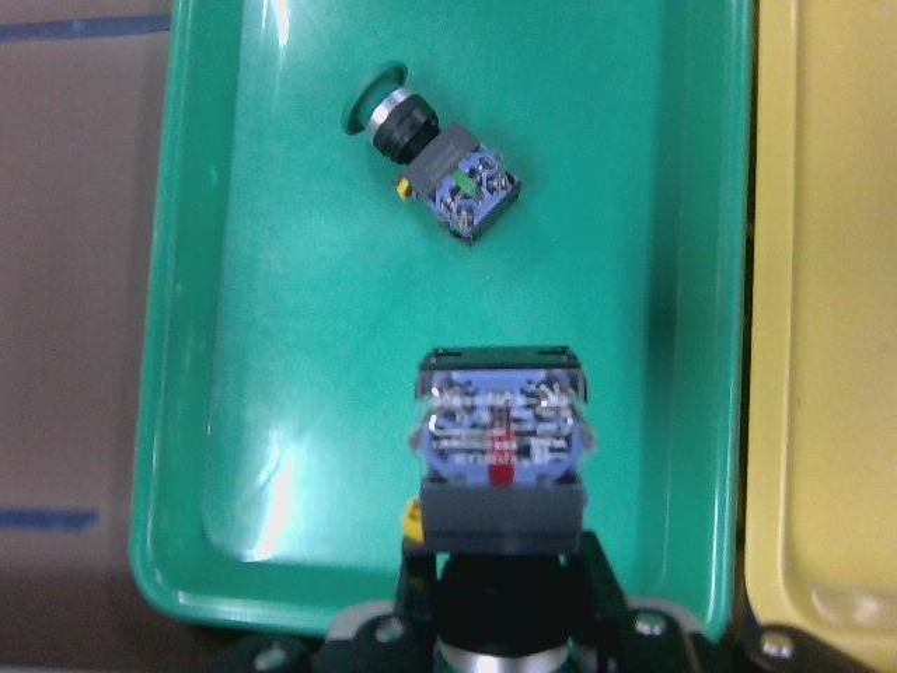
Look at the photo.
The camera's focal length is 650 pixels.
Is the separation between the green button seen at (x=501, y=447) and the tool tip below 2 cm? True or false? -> false
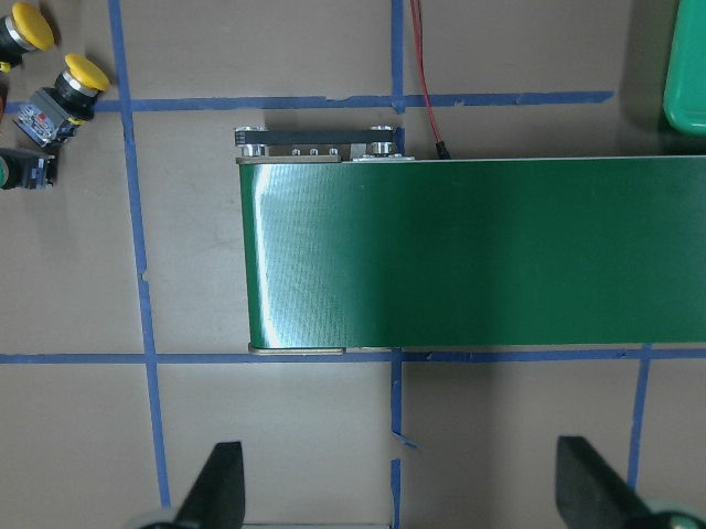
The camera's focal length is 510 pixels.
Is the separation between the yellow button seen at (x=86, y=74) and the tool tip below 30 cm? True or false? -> false
